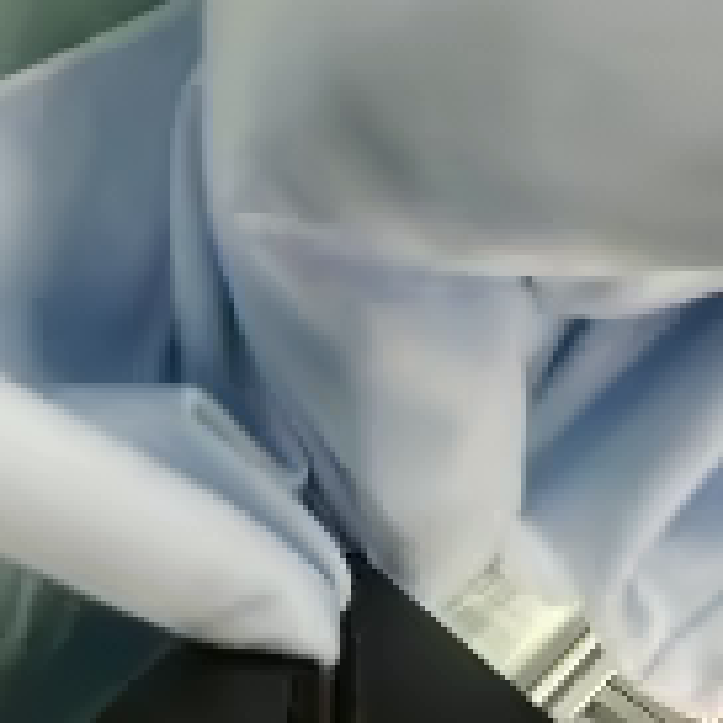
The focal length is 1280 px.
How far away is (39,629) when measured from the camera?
195 millimetres

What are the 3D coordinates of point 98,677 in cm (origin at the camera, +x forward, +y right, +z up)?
(21.3, -4.4, -5.3)

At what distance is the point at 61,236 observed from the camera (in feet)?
0.479

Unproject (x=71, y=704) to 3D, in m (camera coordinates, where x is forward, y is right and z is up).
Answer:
(0.211, -0.048, -0.057)

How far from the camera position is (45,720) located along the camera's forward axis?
8.17 inches

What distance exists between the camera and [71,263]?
0.147 metres

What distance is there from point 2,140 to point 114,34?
0.061 feet

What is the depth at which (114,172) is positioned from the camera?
148 millimetres

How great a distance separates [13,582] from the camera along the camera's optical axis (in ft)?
0.610

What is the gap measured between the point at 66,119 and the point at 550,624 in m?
0.255

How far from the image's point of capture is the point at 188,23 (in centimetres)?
15.1

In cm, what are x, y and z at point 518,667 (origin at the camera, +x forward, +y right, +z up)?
(35.9, 4.4, -8.7)

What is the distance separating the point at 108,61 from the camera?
0.478 feet

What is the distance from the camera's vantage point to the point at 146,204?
0.150m
